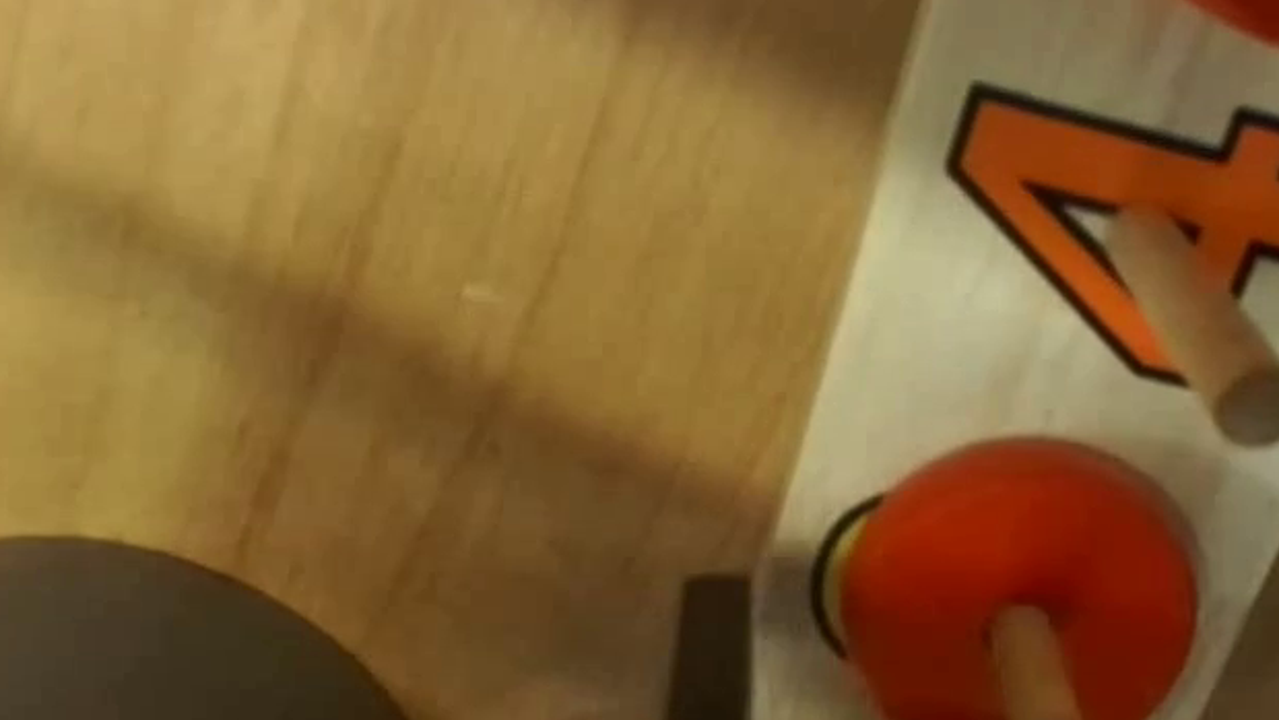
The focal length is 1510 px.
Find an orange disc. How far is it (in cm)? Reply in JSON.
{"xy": [1028, 527], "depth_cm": 16.8}
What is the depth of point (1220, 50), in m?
0.153
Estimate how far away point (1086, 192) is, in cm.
15.9
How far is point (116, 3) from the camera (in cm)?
15.3
